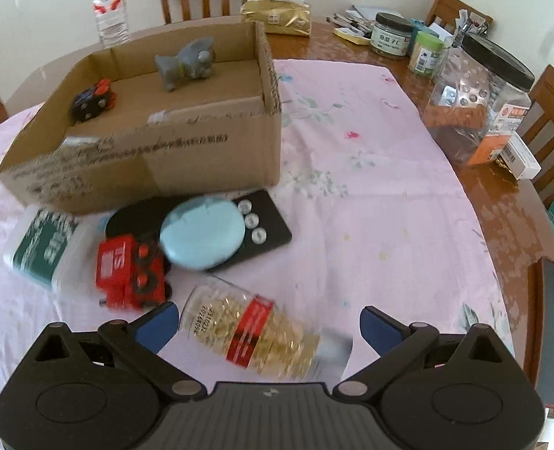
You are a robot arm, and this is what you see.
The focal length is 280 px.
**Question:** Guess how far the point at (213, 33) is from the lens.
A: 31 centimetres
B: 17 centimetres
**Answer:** A

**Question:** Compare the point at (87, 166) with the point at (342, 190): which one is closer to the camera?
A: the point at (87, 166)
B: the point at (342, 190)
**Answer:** A

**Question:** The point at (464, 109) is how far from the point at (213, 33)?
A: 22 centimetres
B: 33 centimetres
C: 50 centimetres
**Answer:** B

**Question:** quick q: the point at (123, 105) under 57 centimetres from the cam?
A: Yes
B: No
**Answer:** A

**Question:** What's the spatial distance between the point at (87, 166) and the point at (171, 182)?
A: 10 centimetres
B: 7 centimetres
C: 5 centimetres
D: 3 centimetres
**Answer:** B

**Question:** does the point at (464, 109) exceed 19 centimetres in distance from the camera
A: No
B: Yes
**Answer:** B

